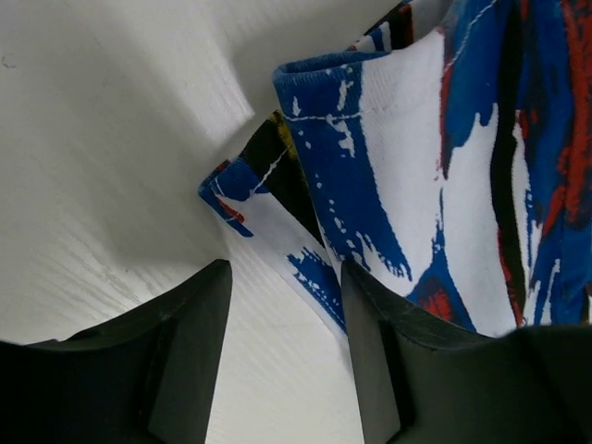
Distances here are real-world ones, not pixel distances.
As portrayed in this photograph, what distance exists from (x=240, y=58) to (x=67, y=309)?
111mm

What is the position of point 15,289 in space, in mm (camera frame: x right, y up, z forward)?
(-98, -22, 124)

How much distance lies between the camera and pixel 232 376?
0.618ft

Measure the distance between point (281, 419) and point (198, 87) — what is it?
19.8 centimetres

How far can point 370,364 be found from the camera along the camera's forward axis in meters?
0.088

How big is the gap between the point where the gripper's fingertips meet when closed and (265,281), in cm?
2.2

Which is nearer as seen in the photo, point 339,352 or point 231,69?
point 231,69

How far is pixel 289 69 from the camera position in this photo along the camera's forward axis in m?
0.113

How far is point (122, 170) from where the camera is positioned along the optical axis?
0.395 feet

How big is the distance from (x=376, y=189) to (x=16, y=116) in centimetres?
11.3

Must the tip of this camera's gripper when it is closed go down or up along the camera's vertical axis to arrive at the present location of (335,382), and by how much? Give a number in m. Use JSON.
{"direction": "down", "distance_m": 0.082}

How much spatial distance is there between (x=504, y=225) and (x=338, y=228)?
0.290 feet

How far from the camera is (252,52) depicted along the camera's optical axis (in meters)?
0.120

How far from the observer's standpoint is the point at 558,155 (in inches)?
5.97

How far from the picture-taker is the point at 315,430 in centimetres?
24.6

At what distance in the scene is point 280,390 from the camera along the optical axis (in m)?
0.210

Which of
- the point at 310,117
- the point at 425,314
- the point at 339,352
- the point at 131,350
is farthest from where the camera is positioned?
the point at 339,352

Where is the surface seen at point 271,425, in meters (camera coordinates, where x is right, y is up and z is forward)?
(-0.017, -0.122, 0.222)

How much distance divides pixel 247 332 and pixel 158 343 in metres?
0.110

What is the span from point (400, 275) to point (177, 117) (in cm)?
10.8

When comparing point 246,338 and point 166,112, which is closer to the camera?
point 166,112

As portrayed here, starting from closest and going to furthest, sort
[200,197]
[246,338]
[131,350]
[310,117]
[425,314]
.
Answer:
1. [131,350]
2. [425,314]
3. [310,117]
4. [200,197]
5. [246,338]

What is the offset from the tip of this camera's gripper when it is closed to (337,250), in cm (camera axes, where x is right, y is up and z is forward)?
(2.1, 0.7, -0.7)

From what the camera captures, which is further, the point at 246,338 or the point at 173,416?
the point at 246,338

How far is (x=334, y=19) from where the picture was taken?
126mm

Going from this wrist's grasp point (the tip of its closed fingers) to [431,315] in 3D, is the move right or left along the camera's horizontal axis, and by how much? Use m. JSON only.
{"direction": "right", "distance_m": 0.038}

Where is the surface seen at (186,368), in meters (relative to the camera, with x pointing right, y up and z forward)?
(-0.028, -0.035, 0.088)
